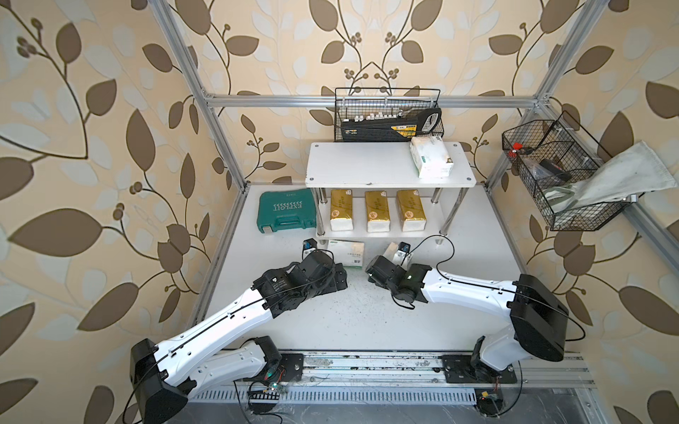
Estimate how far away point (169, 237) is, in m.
0.79
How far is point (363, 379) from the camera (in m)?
0.74
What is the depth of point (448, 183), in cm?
75.5
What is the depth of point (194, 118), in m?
0.92
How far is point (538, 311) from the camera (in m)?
0.47
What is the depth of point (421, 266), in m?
0.62
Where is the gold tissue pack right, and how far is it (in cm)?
(412, 216), 93.3 cm
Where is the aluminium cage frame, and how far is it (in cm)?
(216, 106), 96.6 cm
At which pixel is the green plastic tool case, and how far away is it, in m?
(288, 209), 1.070 m
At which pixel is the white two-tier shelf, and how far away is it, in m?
(361, 168), 0.796 m
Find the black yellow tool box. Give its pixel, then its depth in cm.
(398, 125), 82.7 cm
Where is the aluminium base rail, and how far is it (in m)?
(327, 378), 0.740 m
